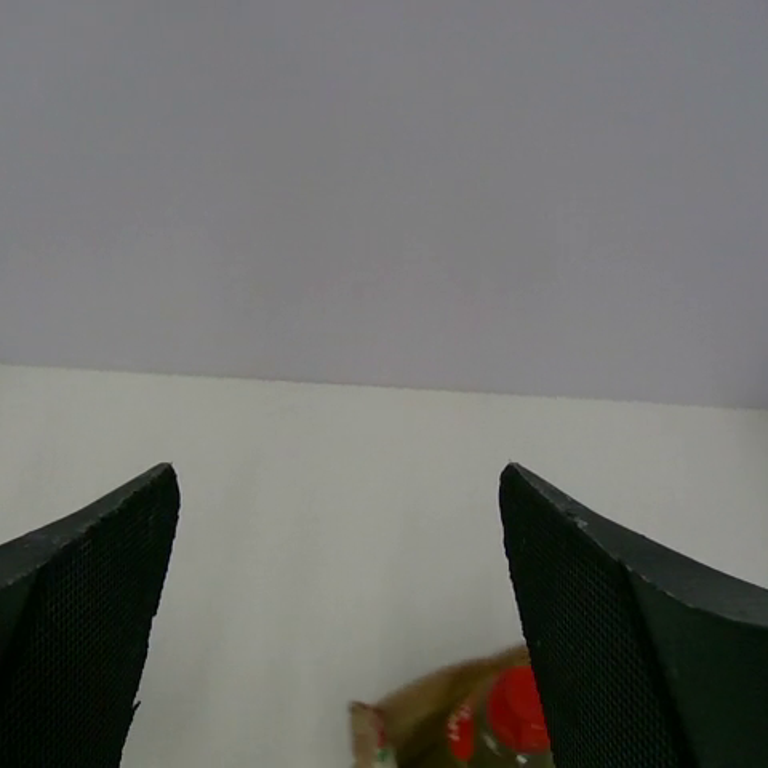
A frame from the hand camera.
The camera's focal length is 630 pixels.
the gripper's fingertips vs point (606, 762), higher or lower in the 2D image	Higher
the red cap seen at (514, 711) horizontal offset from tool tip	Right 6.5 cm
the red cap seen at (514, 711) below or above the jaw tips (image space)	Below
